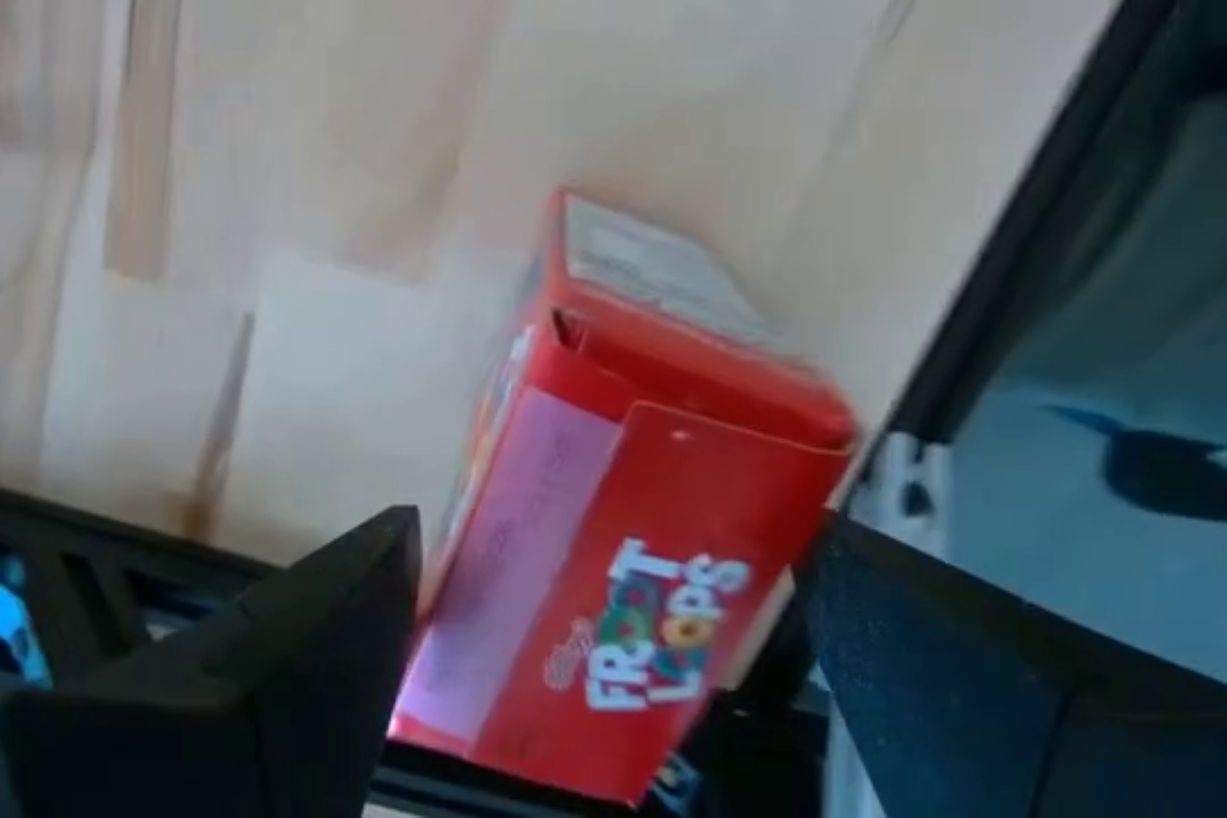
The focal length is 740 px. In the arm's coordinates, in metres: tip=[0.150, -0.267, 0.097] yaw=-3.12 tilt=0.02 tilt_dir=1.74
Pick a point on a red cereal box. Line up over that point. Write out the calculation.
Red cereal box: at (671, 535)
Going straight down, the gripper lands at: (618, 543)
Gap right in the image ≈ 0.006 m
Gap up in the image ≈ 0.008 m
Image right, in the arm's axes = (cos(yaw), sin(yaw)) = (cos(-3.12), sin(-3.12)) = (-1.000, -0.022)
Image up, in the arm's axes = (-sin(yaw), cos(yaw)) = (0.022, -1.000)
Move = gap right × image right + gap up × image up = 0.006 × (-1.000, -0.022) + 0.008 × (0.022, -1.000) = (-0.006, -0.008) m
Goal = tip + move = (0.150, -0.267) + (-0.006, -0.008) = (0.144, -0.275) m
Distance to move = √((-0.006)² + (-0.008)²) = 0.010 m
Already lined up (within 0.02 m)? 0.010 < 0.02, so yes
